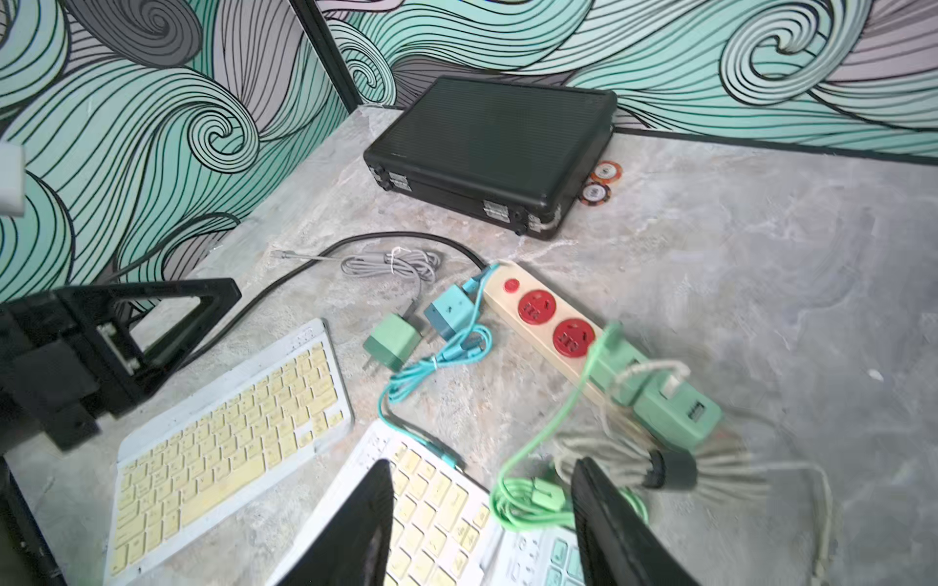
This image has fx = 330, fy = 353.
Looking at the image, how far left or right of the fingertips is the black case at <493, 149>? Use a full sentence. Seen from the wrist camera, the black case at <493, 149> is offset from the fingertips by 1.7 centimeters to the right.
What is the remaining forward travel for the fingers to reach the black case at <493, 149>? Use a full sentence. Along the gripper's pointing direction, the black case at <493, 149> lies ahead of the fingertips by 38.1 centimeters.
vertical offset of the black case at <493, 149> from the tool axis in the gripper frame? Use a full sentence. The up/down offset of the black case at <493, 149> from the tool axis, in gripper coordinates, is 5.0 centimeters up.
